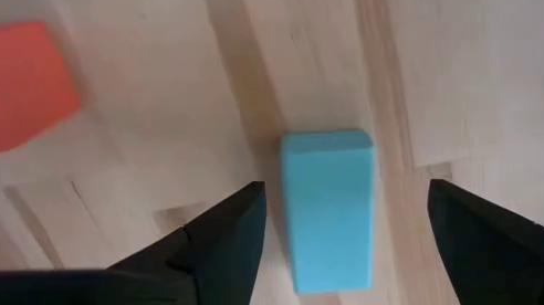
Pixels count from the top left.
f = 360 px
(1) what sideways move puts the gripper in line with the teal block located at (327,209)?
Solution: 0.007 metres to the left to line up with the teal block located at (327,209).
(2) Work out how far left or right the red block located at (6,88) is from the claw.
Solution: That's 0.088 metres to the left.
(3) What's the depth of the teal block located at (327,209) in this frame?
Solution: It's 0.121 metres away.
